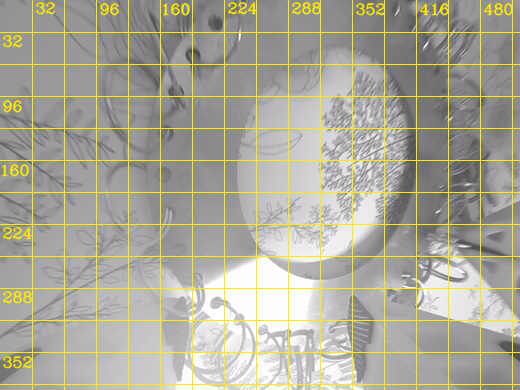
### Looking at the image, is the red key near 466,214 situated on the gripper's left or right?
right

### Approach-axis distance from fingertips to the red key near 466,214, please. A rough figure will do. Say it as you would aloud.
eighty-eight millimetres

